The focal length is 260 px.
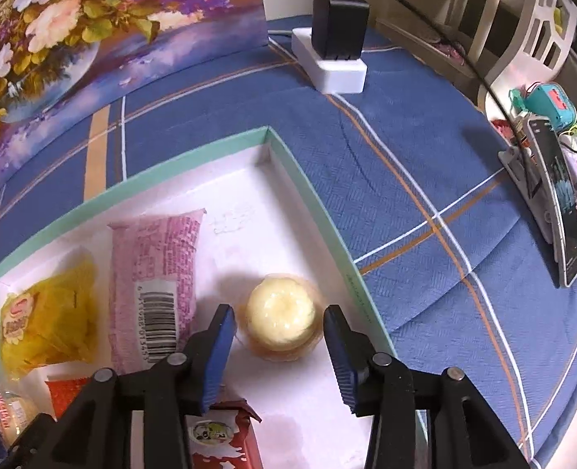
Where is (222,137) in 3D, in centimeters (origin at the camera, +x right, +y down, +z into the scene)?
(-5.2, -7.8, 18.9)

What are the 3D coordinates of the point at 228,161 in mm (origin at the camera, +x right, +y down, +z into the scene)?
(-39, -49, 160)

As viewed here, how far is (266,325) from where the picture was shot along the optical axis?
10.1 cm

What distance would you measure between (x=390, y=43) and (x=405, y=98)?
172mm

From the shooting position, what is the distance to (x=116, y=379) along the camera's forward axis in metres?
0.057

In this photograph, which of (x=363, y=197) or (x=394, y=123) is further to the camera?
(x=394, y=123)

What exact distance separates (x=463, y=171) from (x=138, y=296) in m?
0.252

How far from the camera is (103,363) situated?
0.114 m

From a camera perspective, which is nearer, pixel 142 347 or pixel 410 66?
pixel 142 347

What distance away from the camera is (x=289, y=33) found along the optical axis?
274 millimetres

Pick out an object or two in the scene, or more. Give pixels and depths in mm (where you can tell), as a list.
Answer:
- black adapter (334, 47): 183 mm
- red-white milk snack (218, 450): 80 mm
- pink packet (156, 280): 103 mm
- phone stand (554, 201)
- yellow cake packet (44, 317)
- small yellow pudding cup (281, 317): 101 mm

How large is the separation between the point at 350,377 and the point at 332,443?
73mm

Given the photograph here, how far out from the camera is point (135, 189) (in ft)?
0.468

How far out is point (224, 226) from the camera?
6.06 inches

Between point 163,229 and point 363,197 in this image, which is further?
point 363,197

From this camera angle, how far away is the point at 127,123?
20.5 cm

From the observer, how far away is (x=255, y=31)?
0.242 metres

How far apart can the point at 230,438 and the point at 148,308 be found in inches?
2.71
